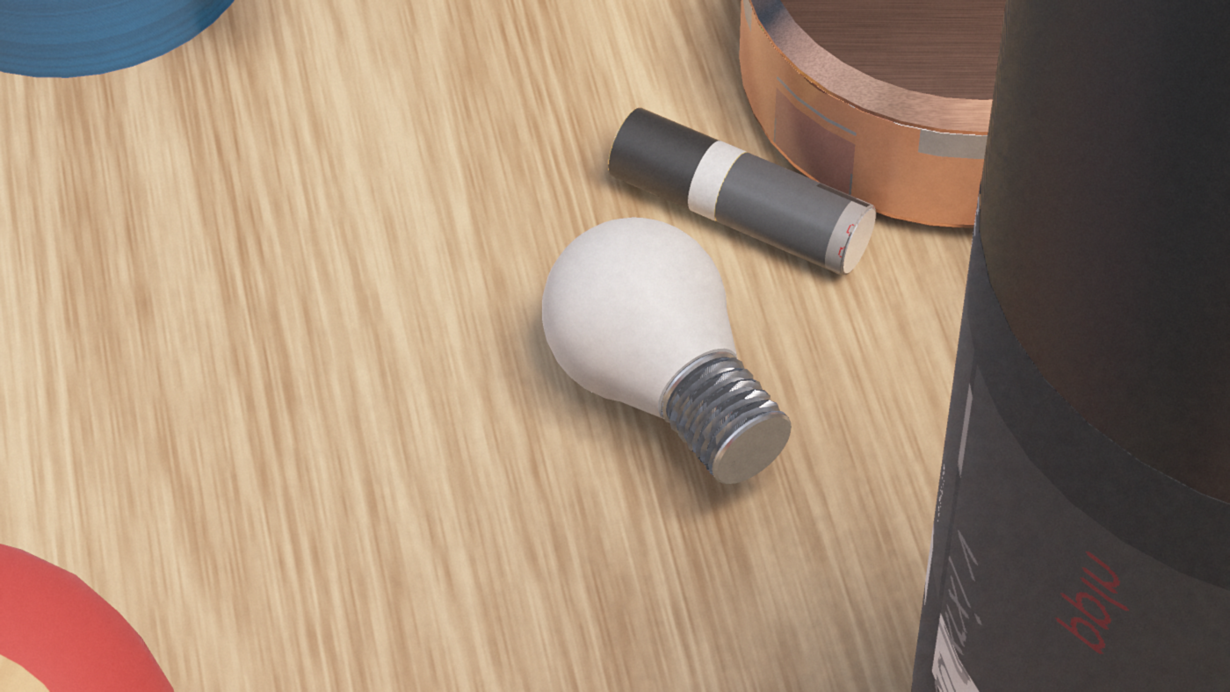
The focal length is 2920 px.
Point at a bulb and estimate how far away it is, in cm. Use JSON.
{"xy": [661, 342], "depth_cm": 50.4}
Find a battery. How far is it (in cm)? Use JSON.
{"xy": [741, 191], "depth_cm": 54.2}
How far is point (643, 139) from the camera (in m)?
0.549
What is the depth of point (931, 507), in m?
0.514
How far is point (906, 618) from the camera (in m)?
0.500
